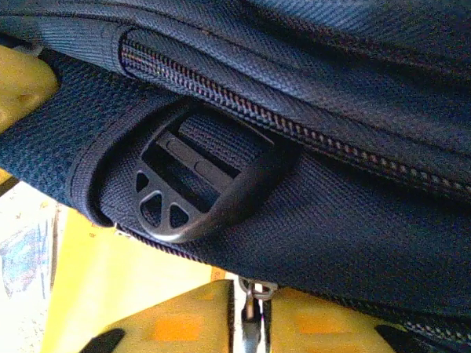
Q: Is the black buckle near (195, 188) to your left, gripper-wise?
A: yes
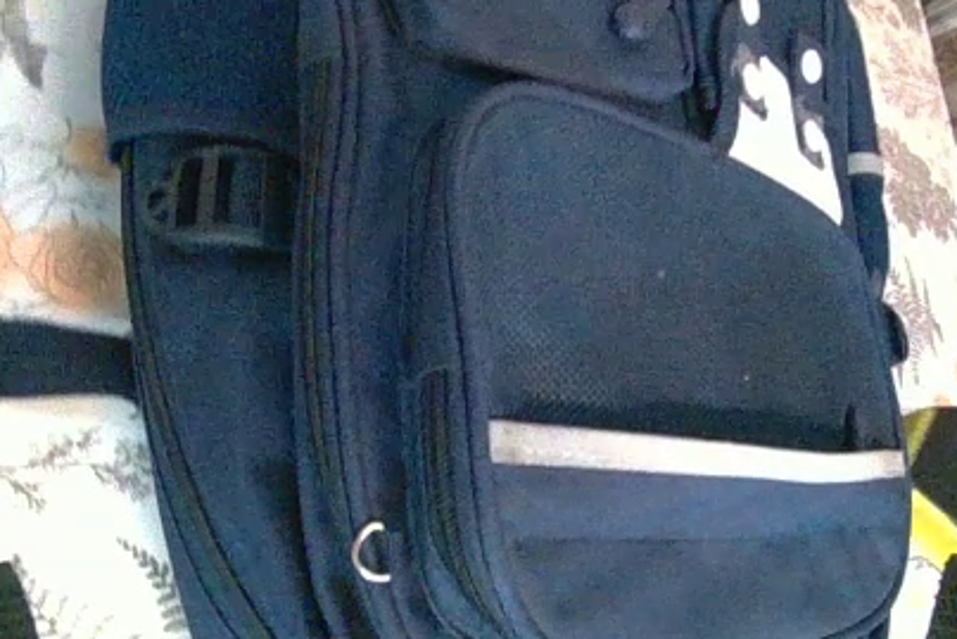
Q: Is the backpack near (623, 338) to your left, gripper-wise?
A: no
